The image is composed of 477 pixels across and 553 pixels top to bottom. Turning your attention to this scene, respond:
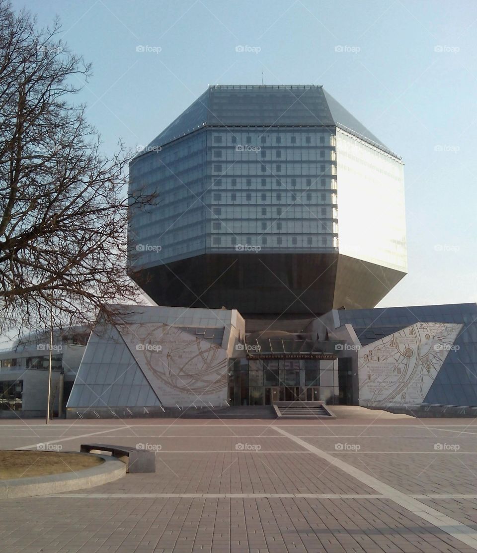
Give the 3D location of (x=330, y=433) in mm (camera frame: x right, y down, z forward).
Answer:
(4210, 7161, 27938)

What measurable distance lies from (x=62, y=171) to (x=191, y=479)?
7027 mm

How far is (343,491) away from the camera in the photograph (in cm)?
1131

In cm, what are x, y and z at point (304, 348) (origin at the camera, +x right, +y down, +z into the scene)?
(565, 616, 5250)

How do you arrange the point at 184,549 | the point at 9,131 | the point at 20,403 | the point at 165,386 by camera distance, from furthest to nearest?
the point at 20,403 → the point at 165,386 → the point at 9,131 → the point at 184,549

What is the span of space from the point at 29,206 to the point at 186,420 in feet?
102

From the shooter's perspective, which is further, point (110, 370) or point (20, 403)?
point (20, 403)

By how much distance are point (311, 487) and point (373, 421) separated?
29.6 m

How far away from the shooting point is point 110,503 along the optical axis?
984 centimetres

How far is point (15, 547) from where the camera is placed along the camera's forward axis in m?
7.09

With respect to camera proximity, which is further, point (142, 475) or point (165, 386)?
point (165, 386)

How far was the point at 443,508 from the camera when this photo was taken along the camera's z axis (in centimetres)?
964

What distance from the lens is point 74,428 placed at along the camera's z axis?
32.1 m

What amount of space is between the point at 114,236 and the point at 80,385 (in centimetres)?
3700

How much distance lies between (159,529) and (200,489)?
351 centimetres

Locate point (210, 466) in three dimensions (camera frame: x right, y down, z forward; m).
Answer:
(-0.69, 4.77, 15.34)

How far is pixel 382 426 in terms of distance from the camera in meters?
33.9

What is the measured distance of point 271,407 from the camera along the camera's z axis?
159 feet

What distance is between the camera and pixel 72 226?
12.9 meters

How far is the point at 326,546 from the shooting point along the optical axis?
7.31 meters

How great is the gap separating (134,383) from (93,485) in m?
37.2

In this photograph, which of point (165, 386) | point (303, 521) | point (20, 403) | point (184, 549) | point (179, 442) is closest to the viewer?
point (184, 549)
